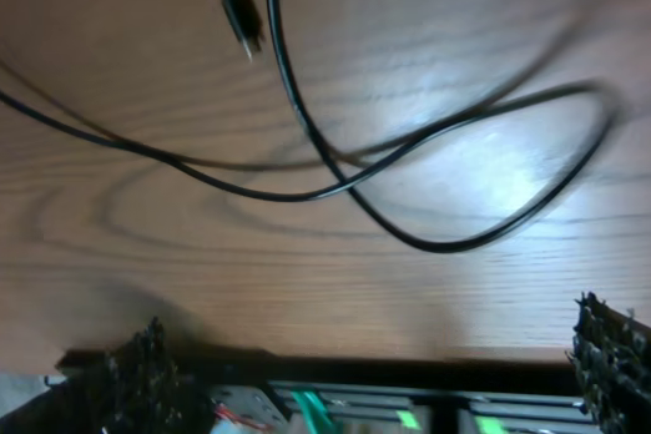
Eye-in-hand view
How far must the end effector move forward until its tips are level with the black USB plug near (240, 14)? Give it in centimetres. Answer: 12.2
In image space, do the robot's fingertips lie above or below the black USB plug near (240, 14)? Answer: below
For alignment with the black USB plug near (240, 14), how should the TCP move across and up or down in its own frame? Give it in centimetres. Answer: 5.2 to the left, 7.5 up
